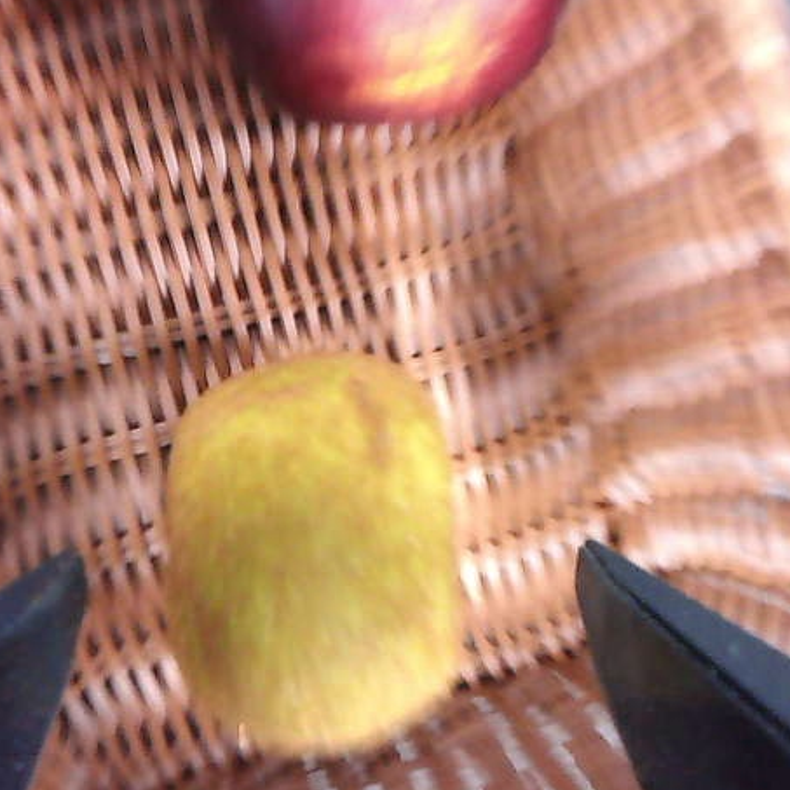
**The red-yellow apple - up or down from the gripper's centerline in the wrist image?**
Direction: up.

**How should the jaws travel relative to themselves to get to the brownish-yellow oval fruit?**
0.4 cm left, 0.0 cm up and 0.3 cm forward, relative to the hand.

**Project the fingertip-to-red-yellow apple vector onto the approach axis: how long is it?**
4.1 cm in the pointing direction.

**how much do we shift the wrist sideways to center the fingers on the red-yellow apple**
0.7 cm right or so.

